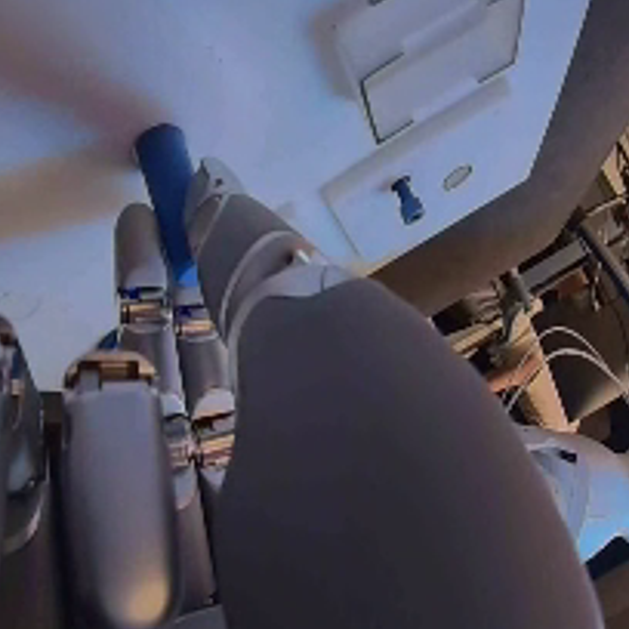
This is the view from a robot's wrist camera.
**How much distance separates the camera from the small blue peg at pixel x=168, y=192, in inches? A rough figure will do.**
5

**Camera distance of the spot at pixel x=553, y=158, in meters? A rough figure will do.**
0.33

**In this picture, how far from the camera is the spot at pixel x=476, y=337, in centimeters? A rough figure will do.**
166

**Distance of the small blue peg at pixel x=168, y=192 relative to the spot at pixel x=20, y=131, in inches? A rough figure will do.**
2

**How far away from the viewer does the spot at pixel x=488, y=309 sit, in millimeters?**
1608

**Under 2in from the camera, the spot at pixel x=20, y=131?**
Nope.

